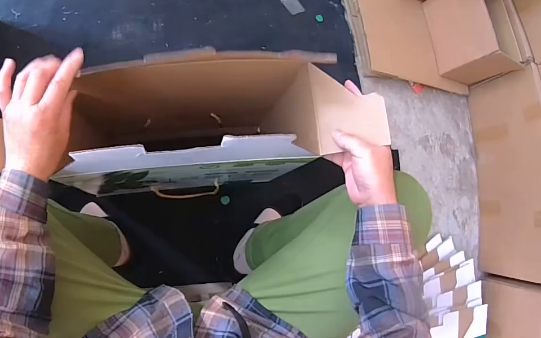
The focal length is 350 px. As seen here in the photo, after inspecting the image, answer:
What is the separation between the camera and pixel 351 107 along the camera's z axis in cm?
42.2

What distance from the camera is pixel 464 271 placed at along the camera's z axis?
2.842ft

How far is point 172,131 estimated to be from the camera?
704 millimetres

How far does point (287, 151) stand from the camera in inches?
15.00

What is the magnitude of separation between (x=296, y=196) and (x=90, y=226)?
0.455 metres

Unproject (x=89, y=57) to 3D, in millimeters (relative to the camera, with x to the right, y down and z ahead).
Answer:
(-432, -298, 755)

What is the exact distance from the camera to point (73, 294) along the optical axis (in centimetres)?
35.1

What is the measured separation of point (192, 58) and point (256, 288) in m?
0.307

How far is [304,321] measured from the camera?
0.441m

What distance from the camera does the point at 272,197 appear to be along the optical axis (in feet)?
2.568

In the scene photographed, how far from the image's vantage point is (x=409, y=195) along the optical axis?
453 millimetres

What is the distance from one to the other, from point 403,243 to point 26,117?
0.416 m

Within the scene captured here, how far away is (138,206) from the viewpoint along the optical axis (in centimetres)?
71.3

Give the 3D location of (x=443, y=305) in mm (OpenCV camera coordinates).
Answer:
(495, 337, 809)

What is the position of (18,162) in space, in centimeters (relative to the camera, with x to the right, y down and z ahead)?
(-24.5, -1.5, 27.7)
